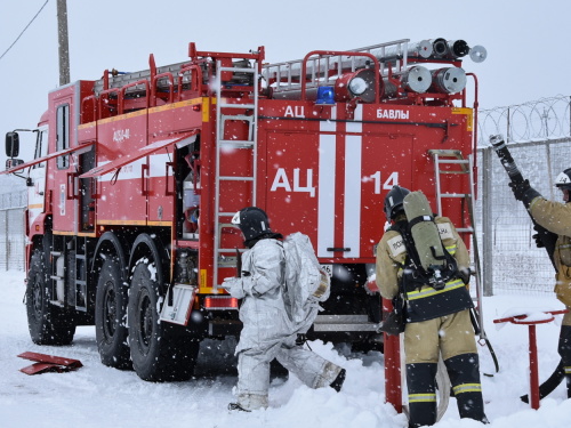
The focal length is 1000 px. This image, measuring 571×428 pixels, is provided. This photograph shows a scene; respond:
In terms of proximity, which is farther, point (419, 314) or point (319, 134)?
point (319, 134)

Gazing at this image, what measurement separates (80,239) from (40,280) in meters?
1.81

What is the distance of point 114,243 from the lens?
1048 centimetres

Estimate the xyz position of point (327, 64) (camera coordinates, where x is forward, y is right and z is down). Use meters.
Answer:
(9.54, 0.40, -1.43)

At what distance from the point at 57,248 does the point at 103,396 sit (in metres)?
4.64

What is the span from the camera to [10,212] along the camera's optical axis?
4002cm

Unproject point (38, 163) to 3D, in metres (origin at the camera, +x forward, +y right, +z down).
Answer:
(12.70, -3.15, -0.64)

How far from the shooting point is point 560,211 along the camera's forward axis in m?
7.01

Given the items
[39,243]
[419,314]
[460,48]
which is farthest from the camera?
[39,243]

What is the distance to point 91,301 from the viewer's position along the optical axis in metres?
11.6

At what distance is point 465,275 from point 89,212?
6236 mm

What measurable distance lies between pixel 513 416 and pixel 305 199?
351cm

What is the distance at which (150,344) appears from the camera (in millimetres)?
9435

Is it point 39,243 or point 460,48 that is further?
point 39,243

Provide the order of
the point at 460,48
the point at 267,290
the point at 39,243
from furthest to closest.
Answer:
the point at 39,243 → the point at 460,48 → the point at 267,290

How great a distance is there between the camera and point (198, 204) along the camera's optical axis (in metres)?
8.81

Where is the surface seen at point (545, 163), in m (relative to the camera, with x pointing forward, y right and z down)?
(12.84, 3.34, -0.65)

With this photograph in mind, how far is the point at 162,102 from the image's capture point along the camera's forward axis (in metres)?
9.93

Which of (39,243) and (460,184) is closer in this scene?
(460,184)

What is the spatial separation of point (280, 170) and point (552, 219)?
262 cm

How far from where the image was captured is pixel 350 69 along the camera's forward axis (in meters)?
9.72

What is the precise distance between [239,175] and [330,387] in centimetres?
200

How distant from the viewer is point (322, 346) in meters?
9.43
